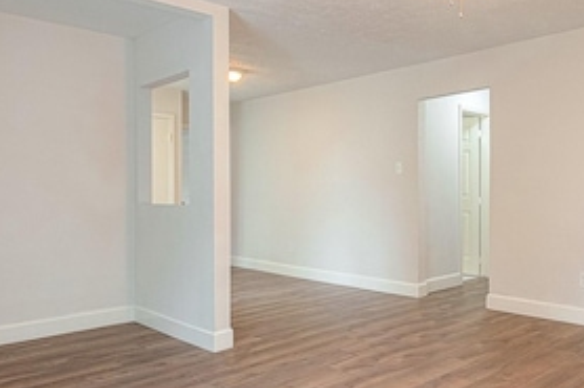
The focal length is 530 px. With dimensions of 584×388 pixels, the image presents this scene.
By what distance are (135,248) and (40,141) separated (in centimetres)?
113

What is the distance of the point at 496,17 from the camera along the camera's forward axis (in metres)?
3.85

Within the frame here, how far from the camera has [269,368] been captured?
3.41 metres

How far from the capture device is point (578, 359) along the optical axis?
3.26 m

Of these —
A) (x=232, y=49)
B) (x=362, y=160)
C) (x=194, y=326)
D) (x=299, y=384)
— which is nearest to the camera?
(x=299, y=384)

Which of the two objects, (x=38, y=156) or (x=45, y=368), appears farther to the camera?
(x=38, y=156)

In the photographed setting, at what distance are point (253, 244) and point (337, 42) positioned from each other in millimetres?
3766

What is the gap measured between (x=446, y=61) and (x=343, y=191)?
198cm

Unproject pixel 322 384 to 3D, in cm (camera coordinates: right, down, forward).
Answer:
(20, 111, 307)

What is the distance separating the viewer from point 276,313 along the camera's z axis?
4933mm

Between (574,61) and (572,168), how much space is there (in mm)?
892

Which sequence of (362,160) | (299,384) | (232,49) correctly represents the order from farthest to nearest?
(362,160) → (232,49) → (299,384)

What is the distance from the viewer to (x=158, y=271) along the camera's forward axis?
4470 millimetres

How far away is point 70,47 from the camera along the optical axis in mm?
4513

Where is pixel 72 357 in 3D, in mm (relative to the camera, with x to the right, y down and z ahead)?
(-1440, 1105, 3802)

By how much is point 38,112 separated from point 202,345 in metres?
2.23

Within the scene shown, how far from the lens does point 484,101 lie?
6.29 meters

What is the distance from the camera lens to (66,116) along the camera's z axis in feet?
14.8

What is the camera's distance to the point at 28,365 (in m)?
3.67

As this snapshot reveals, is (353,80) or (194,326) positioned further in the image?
(353,80)

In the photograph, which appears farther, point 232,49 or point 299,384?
point 232,49

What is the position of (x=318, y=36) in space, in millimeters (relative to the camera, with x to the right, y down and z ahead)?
(259, -1347, 4501)

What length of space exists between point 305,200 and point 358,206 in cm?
92
